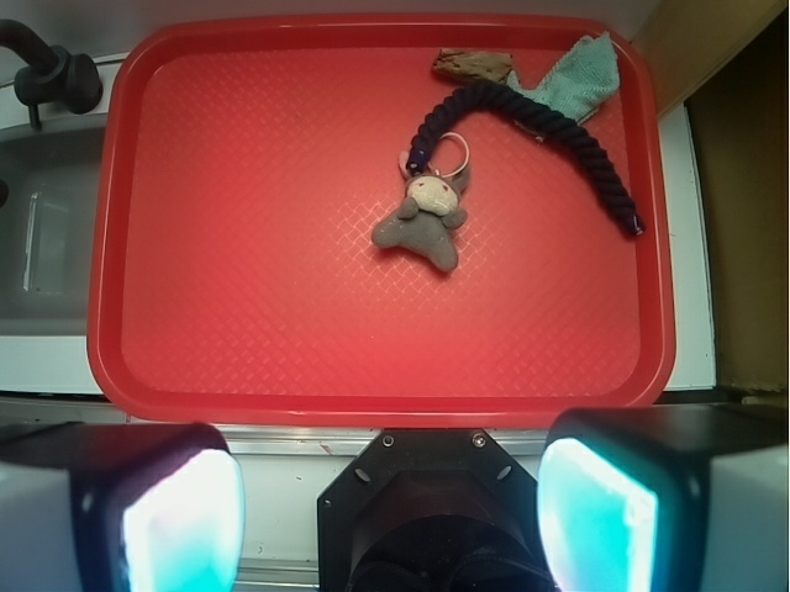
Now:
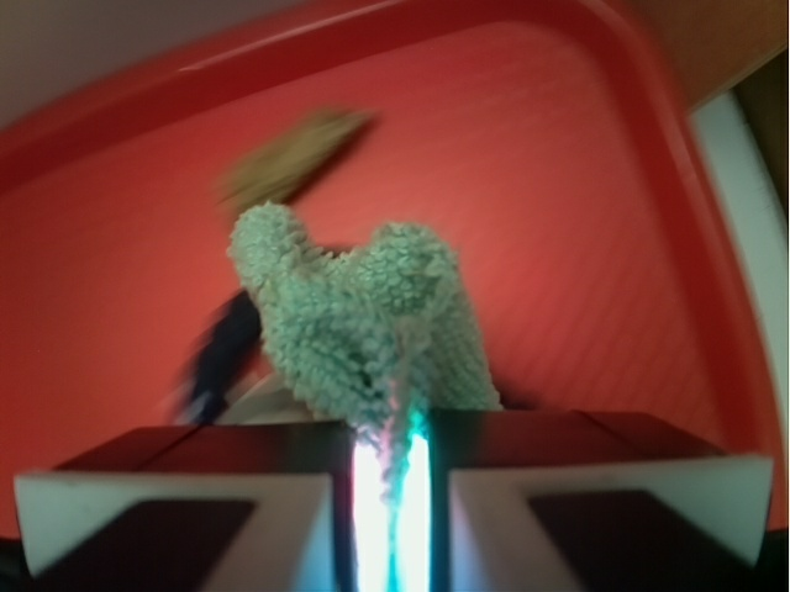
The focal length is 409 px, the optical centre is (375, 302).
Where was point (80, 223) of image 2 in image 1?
[335, 77]
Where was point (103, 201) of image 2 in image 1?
[350, 70]
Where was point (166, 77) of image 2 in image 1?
[407, 21]
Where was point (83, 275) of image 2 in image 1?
[328, 103]
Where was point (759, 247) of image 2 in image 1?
[683, 195]
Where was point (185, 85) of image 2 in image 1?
[414, 28]
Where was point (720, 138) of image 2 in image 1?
[674, 136]
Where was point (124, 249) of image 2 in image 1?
[355, 97]
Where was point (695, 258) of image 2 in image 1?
[642, 182]
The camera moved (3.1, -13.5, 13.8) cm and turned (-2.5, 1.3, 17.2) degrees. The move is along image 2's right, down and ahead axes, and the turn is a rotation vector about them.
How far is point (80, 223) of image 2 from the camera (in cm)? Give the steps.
In image 1: (335, 77)
Lens distortion: too large to triangulate
Depth ≈ 15.9 cm
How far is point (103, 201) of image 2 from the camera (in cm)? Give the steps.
In image 1: (350, 70)
Lens distortion: too large to triangulate
Depth ≈ 15.9 cm
